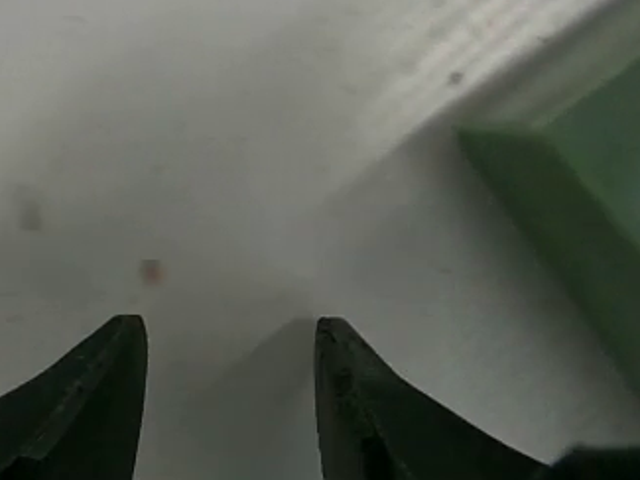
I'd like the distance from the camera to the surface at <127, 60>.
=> 5.7 in
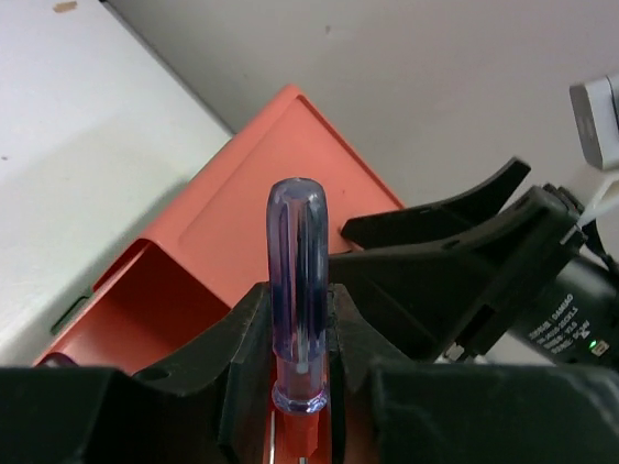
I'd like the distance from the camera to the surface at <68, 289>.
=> 11.5 in
